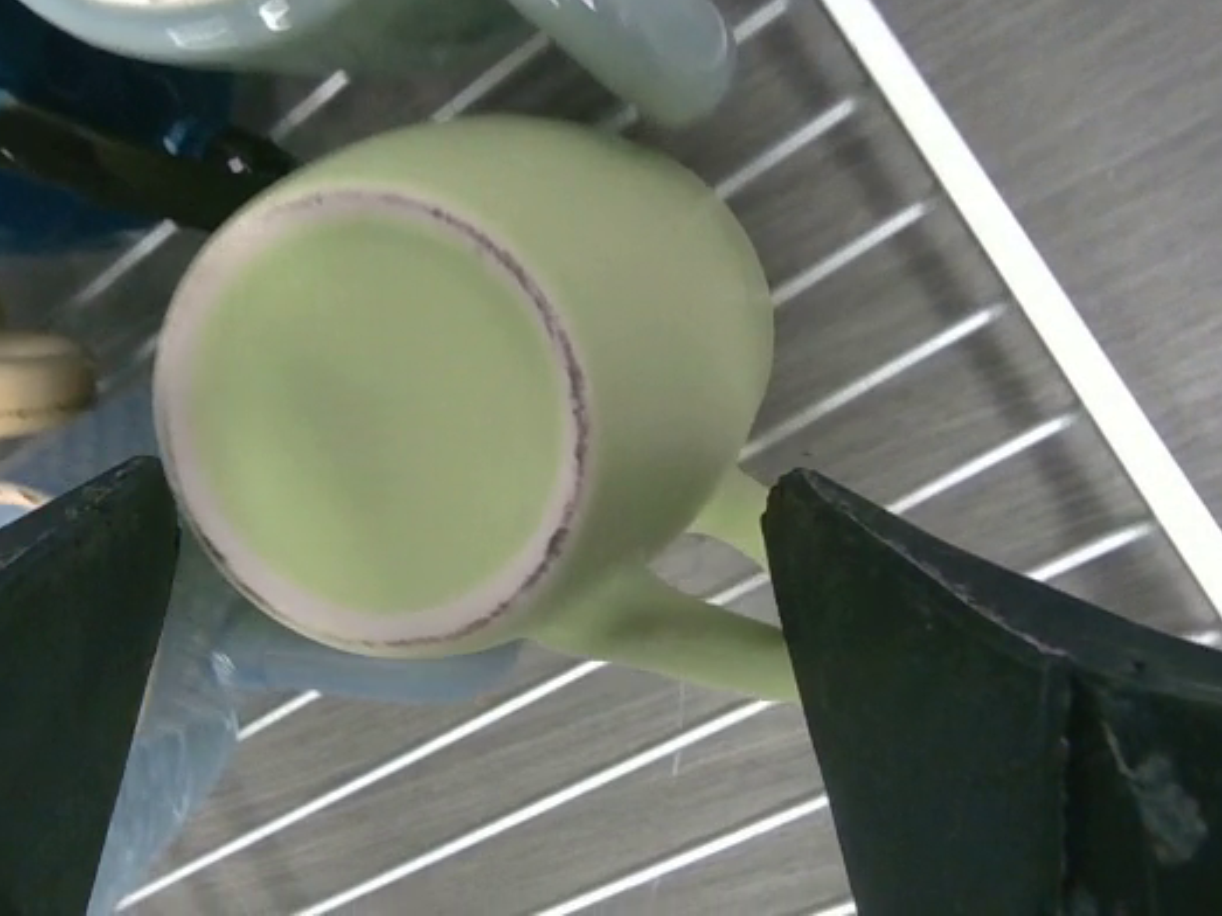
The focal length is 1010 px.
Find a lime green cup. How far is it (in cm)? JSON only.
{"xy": [468, 344], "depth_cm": 11.4}
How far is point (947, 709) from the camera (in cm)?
9.1
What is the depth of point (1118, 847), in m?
0.07
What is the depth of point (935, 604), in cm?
9.3
